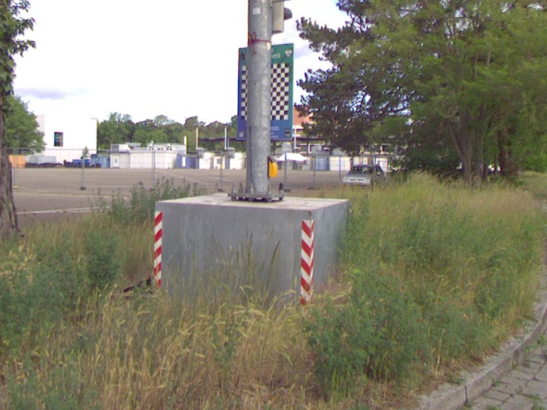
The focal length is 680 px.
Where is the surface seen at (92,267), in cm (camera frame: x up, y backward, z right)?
(-64, -710, -191)

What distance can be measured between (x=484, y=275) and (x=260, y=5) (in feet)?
11.3

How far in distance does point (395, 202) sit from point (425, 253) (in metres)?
11.4

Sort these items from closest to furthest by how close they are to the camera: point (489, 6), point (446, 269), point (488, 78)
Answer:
point (446, 269) → point (489, 6) → point (488, 78)

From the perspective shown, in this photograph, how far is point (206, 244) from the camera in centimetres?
576

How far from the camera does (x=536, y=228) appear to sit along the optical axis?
15.7 m

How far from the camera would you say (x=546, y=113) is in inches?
1338

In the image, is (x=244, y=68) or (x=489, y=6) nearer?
(x=244, y=68)

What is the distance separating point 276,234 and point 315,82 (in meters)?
37.5

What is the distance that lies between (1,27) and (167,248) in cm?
297

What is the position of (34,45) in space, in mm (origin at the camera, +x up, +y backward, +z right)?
(1718, -7252, -2658)

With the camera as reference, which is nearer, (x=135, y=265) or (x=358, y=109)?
(x=135, y=265)

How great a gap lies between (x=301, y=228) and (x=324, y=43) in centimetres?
4021

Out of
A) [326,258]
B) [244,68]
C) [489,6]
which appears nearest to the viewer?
[326,258]

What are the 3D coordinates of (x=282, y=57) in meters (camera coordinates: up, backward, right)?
(1.30, -6.27, 0.07)

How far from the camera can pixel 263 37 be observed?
6.20 meters

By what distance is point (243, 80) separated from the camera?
256 inches

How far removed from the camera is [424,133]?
129 feet

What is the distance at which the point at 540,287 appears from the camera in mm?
8657

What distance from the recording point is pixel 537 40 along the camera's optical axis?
32.7 metres

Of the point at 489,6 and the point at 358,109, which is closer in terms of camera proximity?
the point at 489,6

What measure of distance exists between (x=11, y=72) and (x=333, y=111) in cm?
3569

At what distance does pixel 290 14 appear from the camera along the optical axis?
660cm
